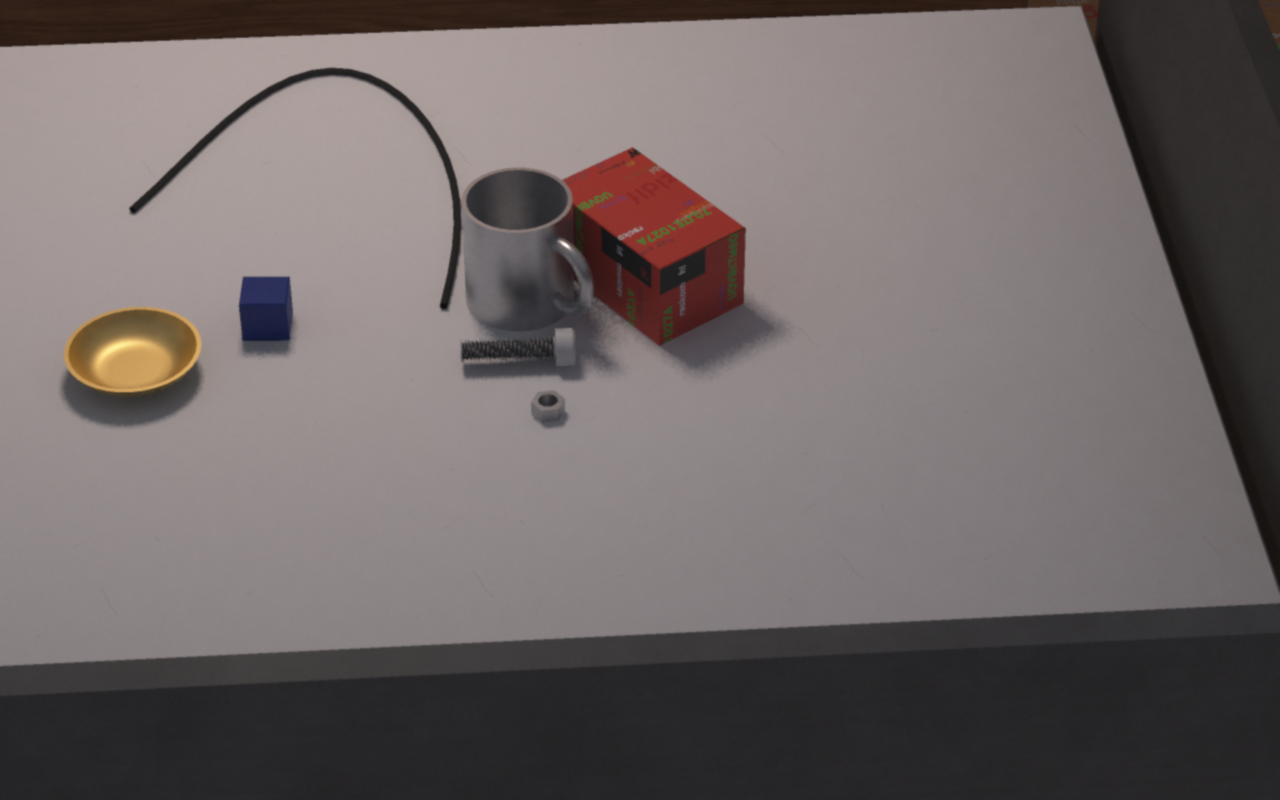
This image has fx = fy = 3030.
How far back from the lens is the mug at pixel (522,251) (m)? Digits only. 1.99
please estimate depth for the bolt at pixel (525,348)
Give it in m. Digits only. 1.99
How far into the scene is the cube at pixel (266,308), counting from the camera (m)? Digits only. 2.01
